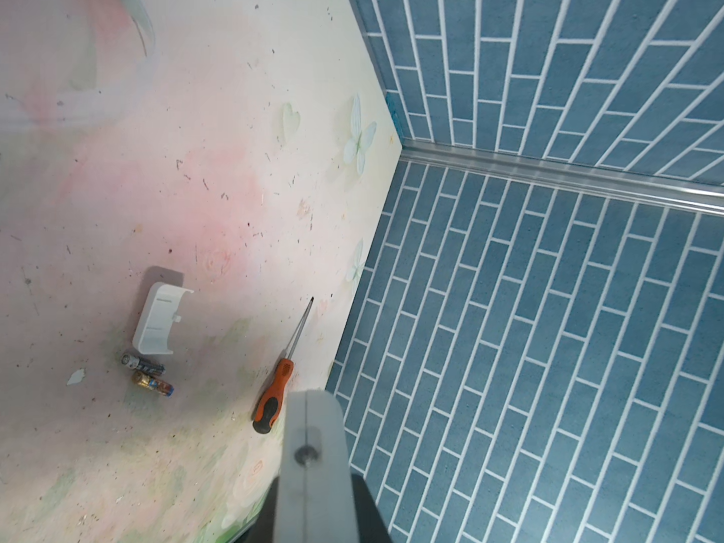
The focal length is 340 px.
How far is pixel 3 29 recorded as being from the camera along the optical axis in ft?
0.465

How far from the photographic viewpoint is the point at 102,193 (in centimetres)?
19.7

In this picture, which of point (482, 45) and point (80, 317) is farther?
point (482, 45)

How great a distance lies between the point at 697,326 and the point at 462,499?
47.9cm

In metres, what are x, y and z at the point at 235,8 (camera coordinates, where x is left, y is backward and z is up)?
(0.099, -0.262, 0.189)

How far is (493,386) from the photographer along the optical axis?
686 millimetres

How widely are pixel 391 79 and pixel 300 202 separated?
0.300m

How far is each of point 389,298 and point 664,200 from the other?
48.5 cm

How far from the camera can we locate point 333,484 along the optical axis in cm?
7.4

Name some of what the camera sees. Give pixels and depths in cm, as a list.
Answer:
- batteries [144, 364]: 24.7 cm

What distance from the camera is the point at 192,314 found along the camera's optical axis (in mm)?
294

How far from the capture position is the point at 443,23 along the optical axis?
1.477 ft

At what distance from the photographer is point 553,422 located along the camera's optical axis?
2.134ft

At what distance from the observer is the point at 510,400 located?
0.675 meters

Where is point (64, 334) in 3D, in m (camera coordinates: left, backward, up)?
(0.194, -0.192, -0.038)

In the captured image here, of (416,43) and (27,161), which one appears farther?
(416,43)

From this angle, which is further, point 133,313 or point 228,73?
point 228,73

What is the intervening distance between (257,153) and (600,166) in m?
0.611
